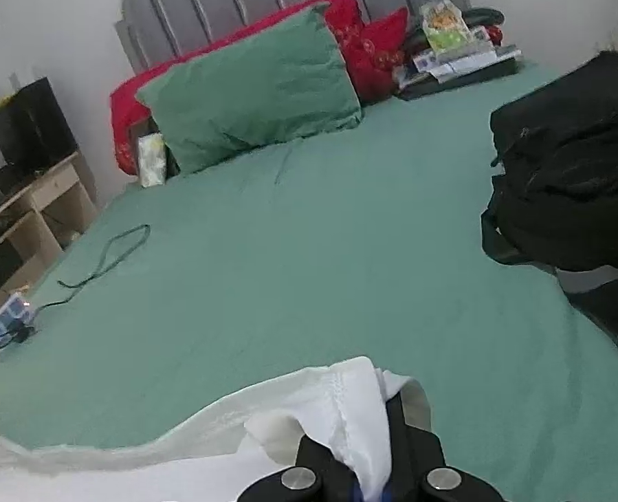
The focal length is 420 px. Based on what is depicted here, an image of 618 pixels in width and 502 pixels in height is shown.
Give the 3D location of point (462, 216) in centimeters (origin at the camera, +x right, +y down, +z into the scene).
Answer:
(18.4, -4.3, 48.8)

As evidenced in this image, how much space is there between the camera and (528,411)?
0.805 feet

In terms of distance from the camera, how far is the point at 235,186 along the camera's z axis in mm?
951

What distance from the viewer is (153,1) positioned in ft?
5.054

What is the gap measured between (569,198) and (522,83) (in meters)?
0.729

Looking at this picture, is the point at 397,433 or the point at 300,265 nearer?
the point at 397,433

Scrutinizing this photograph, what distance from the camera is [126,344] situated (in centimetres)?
55.3

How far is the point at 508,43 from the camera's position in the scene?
1.514m

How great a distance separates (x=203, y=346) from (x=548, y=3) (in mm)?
1862

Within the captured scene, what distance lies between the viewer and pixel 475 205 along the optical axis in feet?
1.635

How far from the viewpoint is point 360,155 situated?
2.664 feet

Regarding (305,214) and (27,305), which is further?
(27,305)

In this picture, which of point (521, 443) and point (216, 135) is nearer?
point (521, 443)

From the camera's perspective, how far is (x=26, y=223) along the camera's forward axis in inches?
67.57

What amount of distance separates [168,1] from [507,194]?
1.746 m

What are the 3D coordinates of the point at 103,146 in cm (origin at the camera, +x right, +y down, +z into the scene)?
(-106.3, -54.8, 194.9)

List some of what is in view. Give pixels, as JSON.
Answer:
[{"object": "white garment", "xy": [93, 480]}]

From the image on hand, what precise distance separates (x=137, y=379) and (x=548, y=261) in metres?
0.466
